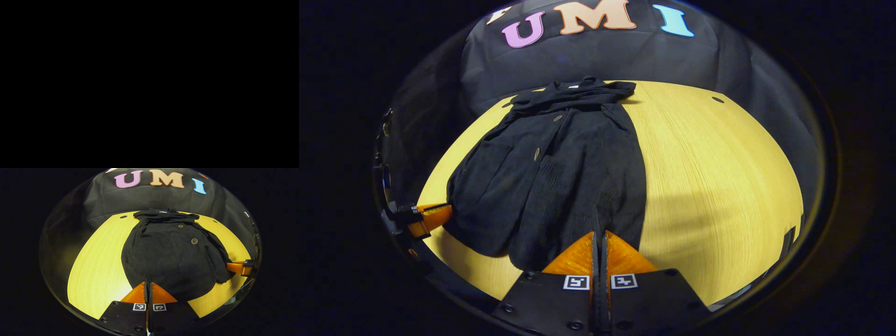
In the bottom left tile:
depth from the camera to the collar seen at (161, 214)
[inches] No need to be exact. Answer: About 12 in from the camera.
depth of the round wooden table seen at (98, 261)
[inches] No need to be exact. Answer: About 7 in from the camera.
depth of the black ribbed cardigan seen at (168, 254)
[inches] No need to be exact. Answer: About 7 in from the camera.
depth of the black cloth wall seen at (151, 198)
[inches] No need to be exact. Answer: About 22 in from the camera.
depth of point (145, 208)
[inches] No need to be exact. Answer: About 25 in from the camera.
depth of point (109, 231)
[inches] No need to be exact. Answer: About 12 in from the camera.
